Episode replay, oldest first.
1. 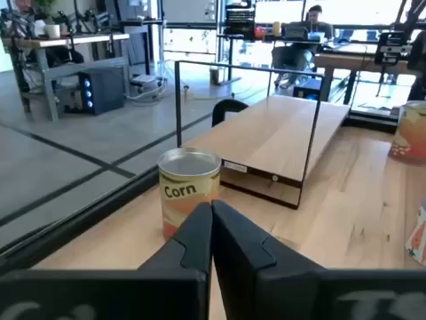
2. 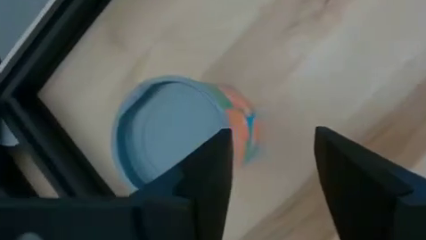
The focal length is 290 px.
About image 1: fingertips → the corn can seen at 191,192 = 18.0 centimetres
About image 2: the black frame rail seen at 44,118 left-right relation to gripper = left
